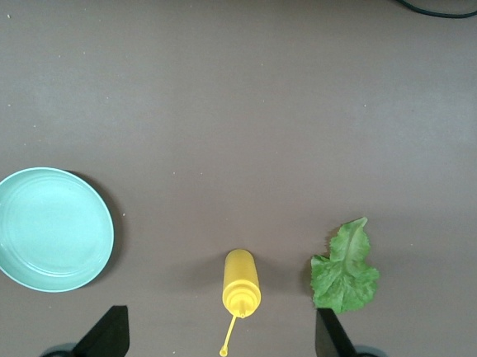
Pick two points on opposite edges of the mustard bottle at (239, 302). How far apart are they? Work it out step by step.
Real size: about 4.6 cm
Opposite edges: (222, 302), (259, 304)
Size in the image = sqrt((259 - 222)^2 + (304 - 302)^2) = 37 px
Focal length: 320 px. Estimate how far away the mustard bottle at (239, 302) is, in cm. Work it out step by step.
Depth = focal length * real size / size in the image = 320 * 4.6 / 37 = 39.8 cm
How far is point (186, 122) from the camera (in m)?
0.493
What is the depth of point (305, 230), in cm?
52.8
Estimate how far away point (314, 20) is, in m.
0.476
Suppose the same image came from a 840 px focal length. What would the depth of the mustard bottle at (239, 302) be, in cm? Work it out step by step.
Depth = focal length * real size / size in the image = 840 * 4.6 / 37 = 104.4 cm
